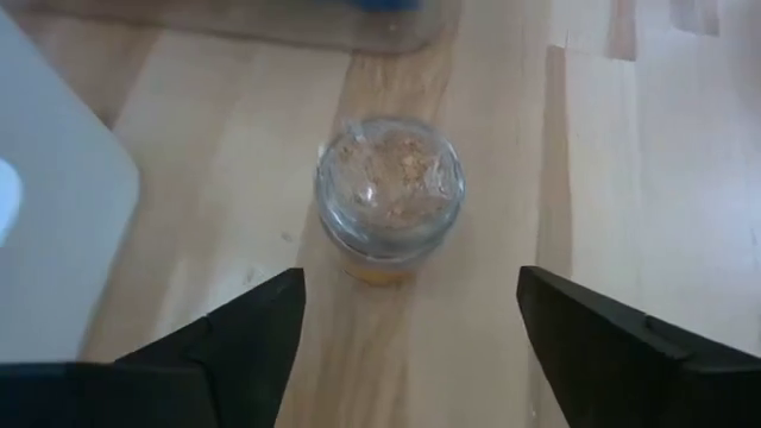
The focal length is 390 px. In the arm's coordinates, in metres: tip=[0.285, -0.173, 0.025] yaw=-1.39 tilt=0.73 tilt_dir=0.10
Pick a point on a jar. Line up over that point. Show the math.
Jar: pixel (389, 188)
Going straight down, the gripper lands at: (403, 305)
Gap right in the picture ≈ -0.010 m
Gap up in the picture ≈ 0.020 m
Picture right, in the arm's axes = (cos(yaw), sin(yaw)) = (cos(-1.39), sin(-1.39)) = (0.180, -0.984)
Picture up, in the arm's axes = (-sin(yaw), cos(yaw)) = (0.984, 0.180)
Move = gap right × picture right + gap up × picture up = -0.010 × (0.180, -0.984) + 0.020 × (0.984, 0.180) = (0.018, 0.013) m
Target = tip + move = (0.285, -0.173) + (0.018, 0.013) = (0.303, -0.160) m
Length of the move = √(0.018² + 0.013²) = 0.022 m
Lined up to begin with (within 0.02 m)? 0.022 ≥ 0.02, so no
